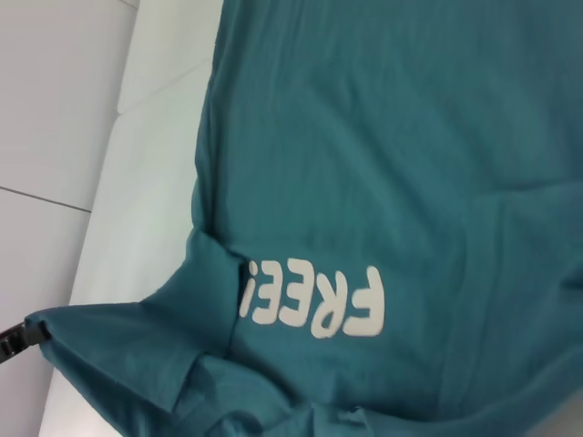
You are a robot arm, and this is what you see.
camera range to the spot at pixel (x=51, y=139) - 0.957 m
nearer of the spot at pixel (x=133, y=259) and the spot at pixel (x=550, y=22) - The spot at pixel (x=550, y=22)
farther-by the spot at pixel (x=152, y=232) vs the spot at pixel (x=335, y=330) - 0.348 m
